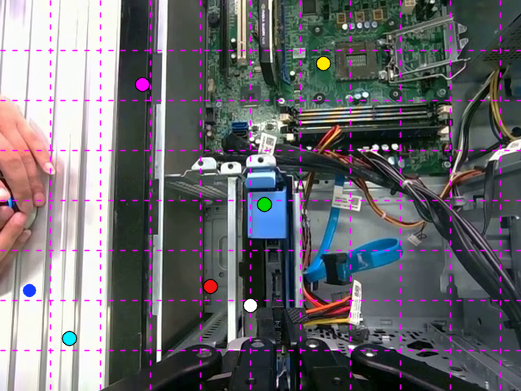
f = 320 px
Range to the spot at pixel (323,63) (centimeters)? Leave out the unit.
33.0

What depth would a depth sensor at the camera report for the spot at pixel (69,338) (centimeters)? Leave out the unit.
36.2

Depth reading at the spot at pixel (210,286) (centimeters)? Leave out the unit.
34.0

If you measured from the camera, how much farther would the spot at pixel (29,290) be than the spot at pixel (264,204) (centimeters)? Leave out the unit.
19.3

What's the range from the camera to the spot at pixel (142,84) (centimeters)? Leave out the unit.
18.5

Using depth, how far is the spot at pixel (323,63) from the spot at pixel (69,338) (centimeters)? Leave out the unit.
41.0

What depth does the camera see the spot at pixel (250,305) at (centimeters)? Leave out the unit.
18.5

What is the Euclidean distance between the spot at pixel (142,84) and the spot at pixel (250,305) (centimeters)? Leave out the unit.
14.1

